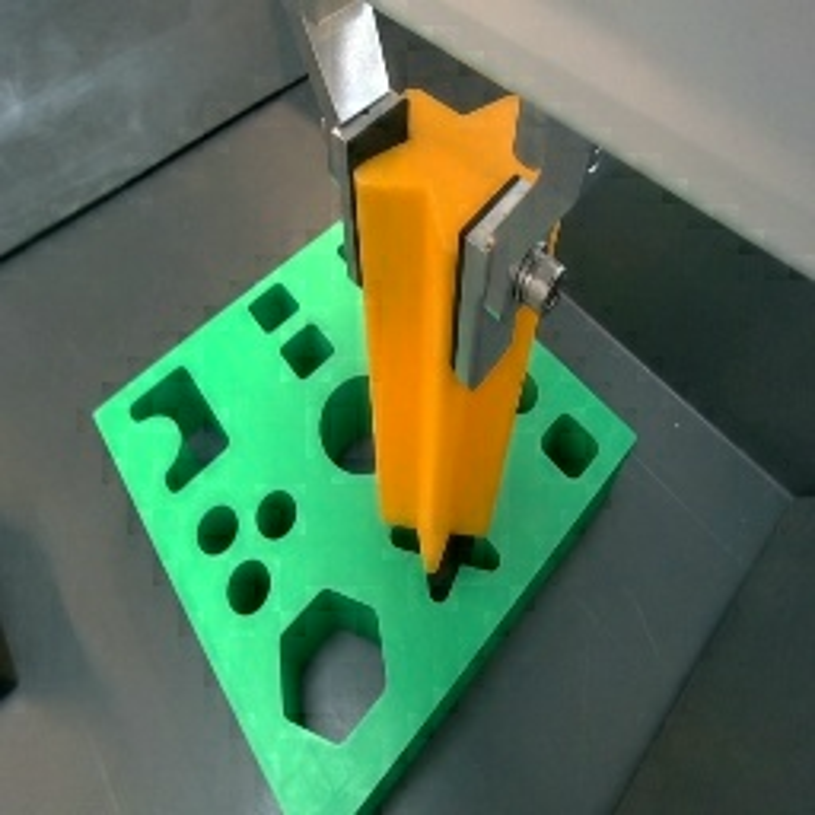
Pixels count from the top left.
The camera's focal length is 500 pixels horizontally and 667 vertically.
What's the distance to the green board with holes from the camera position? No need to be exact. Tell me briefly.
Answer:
Looks like 0.29 meters.
